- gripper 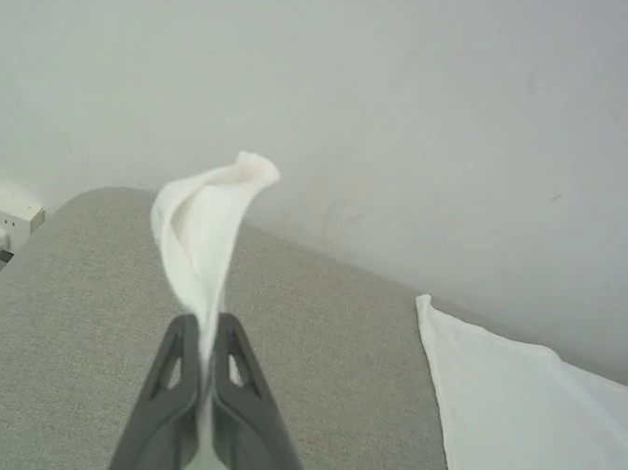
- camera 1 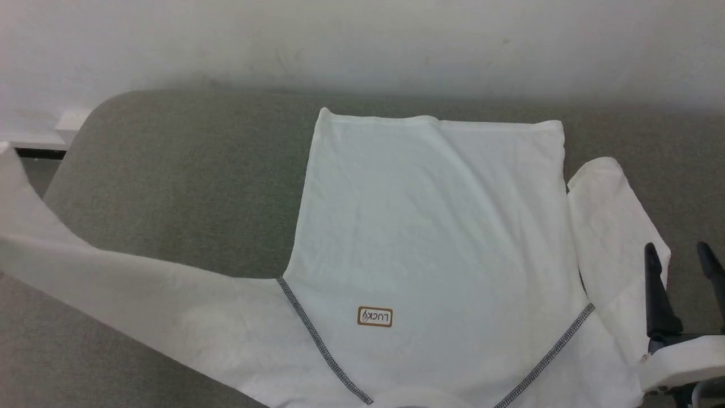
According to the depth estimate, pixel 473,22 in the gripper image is 0.487 m from the camera.
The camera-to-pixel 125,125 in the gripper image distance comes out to 0.564 m.
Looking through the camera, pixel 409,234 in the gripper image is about 0.638 m away.
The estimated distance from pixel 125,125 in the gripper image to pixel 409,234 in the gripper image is 0.393 m.
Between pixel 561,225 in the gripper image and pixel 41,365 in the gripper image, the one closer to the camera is pixel 41,365 in the gripper image.
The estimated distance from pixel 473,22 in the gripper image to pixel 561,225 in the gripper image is 0.272 m.
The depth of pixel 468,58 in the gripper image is 0.506 m.
